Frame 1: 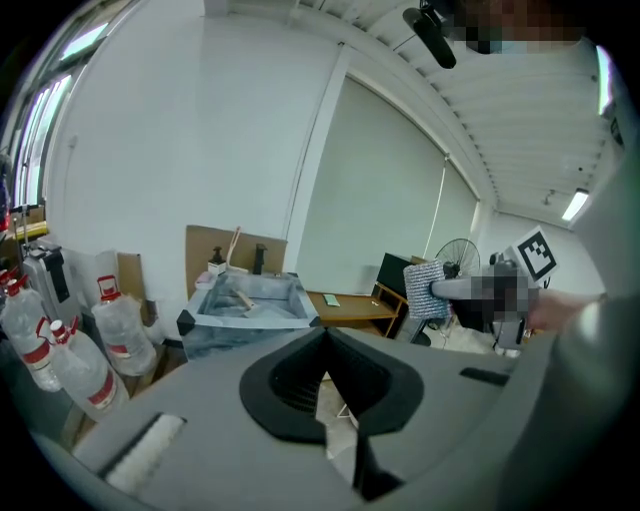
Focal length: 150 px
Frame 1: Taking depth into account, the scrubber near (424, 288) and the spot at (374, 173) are 142.5cm apart.
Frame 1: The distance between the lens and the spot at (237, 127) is 68.3cm.
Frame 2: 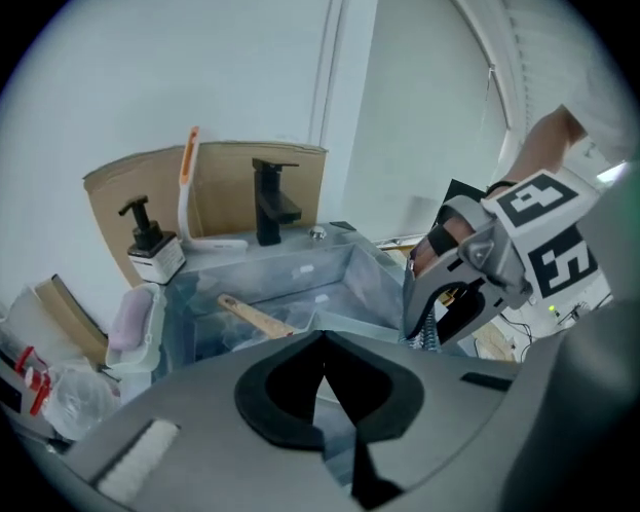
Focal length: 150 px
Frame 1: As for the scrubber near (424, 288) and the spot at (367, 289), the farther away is the spot at (367, 289).
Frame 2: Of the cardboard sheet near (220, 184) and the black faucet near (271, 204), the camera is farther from the cardboard sheet.
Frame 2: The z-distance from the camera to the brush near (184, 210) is 23.1cm.
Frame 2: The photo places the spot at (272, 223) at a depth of 31.1cm.
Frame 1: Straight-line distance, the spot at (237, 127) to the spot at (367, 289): 183.6cm.
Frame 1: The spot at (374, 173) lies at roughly 129.7cm from the camera.
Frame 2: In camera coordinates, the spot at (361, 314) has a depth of 37.2cm.
